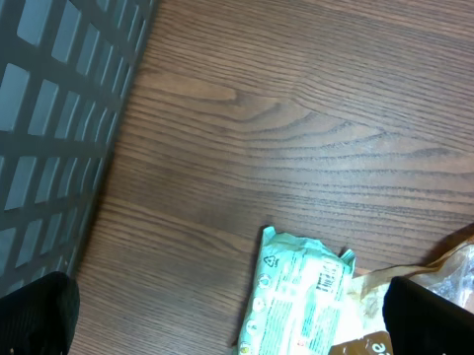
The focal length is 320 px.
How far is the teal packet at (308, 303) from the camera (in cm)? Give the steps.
True size ≈ 7.2 cm
Endpoints: (252, 290), (340, 311)
Apparent size = sqrt((340 - 252)^2 + (311 - 290)^2) = 90 px
Depth = focal length * true size / apparent size = 320 * 7.2 / 90 = 25.6 cm
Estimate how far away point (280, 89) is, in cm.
27.8
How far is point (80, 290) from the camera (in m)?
0.295
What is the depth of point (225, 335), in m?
0.287
